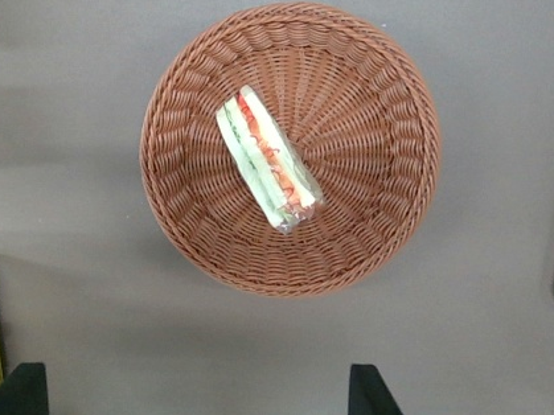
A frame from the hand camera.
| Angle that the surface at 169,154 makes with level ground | 58° |
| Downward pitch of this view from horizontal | 74° |
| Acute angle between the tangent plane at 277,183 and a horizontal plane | 42° |
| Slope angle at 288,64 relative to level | 4° |
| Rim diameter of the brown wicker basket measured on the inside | 274 mm |
